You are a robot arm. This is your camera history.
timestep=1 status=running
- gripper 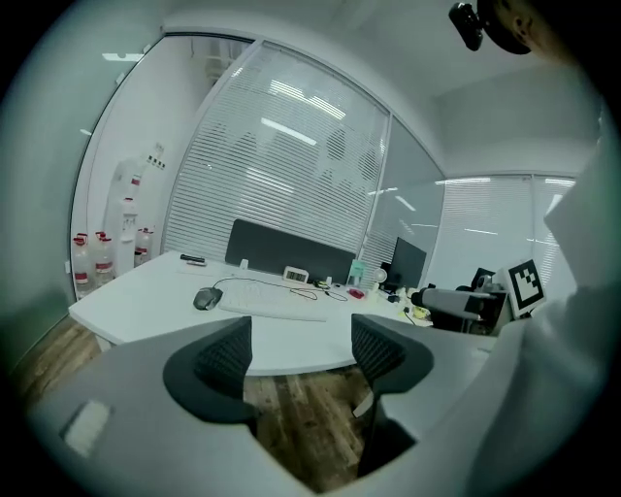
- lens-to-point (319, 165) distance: 88 centimeters
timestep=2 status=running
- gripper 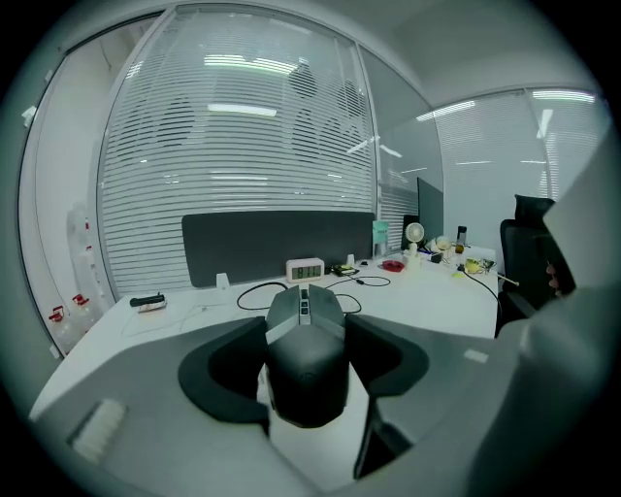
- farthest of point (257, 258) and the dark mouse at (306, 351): Point (257, 258)
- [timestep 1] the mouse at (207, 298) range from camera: 35 centimeters
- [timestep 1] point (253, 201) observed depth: 76 centimeters
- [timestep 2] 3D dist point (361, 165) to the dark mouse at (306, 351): 85 centimeters
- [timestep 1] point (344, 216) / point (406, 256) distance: 64 centimeters
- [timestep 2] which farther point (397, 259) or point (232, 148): Point (397, 259)
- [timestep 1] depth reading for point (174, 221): 60 centimeters
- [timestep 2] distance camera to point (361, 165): 70 centimeters
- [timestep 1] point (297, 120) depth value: 77 centimeters
